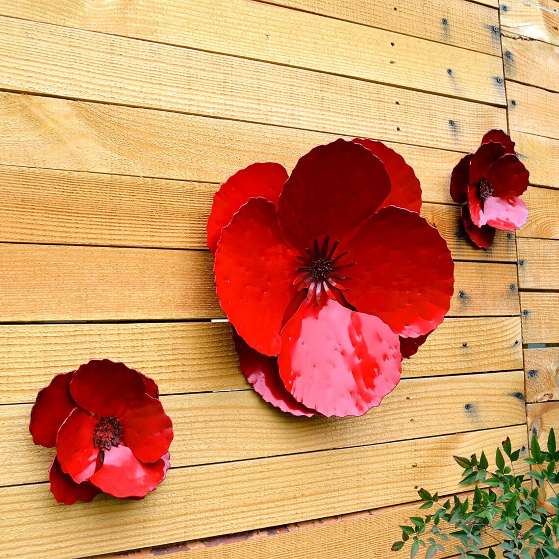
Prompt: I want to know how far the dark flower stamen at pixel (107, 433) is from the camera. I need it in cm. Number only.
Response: 140.4

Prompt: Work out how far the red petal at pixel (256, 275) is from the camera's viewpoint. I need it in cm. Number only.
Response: 150.2

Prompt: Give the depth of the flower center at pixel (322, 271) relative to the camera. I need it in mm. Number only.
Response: 1579

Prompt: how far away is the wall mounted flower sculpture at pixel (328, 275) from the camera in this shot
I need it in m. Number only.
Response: 1.580

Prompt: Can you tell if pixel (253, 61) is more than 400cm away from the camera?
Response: No

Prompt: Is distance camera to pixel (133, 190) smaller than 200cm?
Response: Yes

